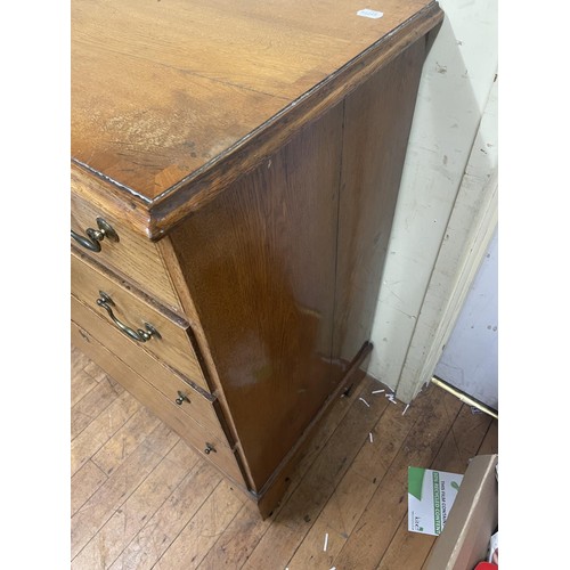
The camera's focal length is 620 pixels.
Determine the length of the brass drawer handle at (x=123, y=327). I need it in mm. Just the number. 110
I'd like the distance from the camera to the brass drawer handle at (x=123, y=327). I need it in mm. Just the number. 942
